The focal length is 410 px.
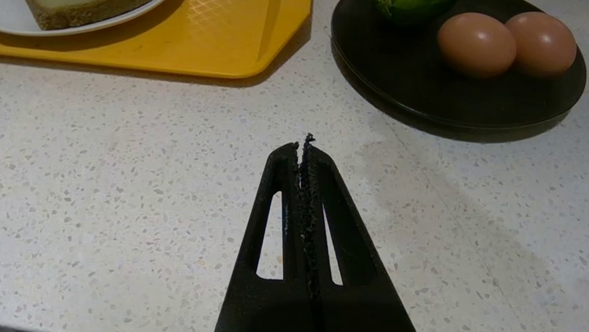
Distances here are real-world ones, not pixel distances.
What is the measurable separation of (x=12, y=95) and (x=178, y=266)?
0.189 m

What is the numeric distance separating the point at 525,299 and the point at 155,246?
20.8cm

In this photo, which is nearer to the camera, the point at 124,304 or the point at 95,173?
the point at 124,304

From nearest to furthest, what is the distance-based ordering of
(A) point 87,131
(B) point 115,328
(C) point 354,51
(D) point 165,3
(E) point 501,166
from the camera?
(B) point 115,328 → (A) point 87,131 → (E) point 501,166 → (C) point 354,51 → (D) point 165,3

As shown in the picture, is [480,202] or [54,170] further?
[480,202]

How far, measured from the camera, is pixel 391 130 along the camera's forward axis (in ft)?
0.978

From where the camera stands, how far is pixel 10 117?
27.0cm

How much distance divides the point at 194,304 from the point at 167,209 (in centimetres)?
6.1

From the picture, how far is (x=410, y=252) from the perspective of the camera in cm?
24.1

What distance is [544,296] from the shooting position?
9.23 inches

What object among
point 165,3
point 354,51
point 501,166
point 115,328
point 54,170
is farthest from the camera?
point 165,3

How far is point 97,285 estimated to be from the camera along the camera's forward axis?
0.208 metres

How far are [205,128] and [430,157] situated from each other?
155 millimetres

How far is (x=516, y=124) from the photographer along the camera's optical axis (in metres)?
0.294

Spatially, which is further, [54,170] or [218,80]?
[218,80]

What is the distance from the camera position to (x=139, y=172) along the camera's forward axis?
25.3cm

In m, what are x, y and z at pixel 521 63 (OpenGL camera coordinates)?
(0.170, 0.077, -0.324)

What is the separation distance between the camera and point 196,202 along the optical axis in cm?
24.4

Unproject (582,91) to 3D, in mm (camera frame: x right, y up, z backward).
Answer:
(211, 55, -319)

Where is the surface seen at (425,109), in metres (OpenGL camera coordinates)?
(0.089, 0.039, -0.293)

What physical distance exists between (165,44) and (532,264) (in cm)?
29.9

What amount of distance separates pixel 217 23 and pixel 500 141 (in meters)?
0.240

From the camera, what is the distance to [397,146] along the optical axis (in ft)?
0.950
